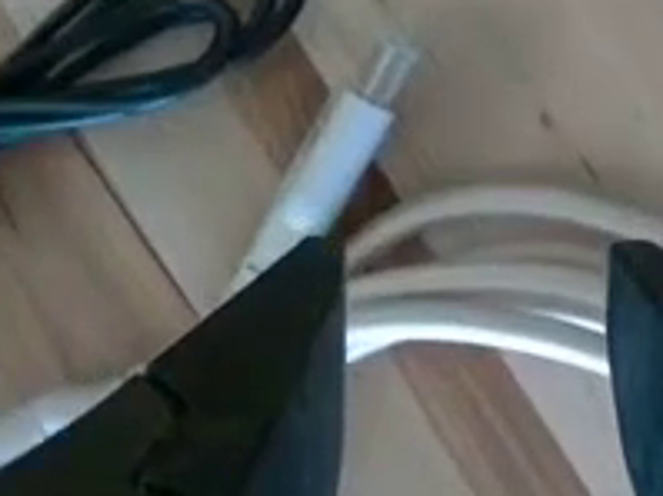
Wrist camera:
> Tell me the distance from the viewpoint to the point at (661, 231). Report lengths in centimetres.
The depth is 19.4 centimetres.
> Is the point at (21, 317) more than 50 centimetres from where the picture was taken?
No.
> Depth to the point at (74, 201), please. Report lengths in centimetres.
21.0 centimetres from the camera.
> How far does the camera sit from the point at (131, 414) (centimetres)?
Approximately 7.2 centimetres.
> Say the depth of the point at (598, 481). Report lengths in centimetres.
Depth: 20.5 centimetres.
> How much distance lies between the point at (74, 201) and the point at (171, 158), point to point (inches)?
Around 0.8 inches, point to point.
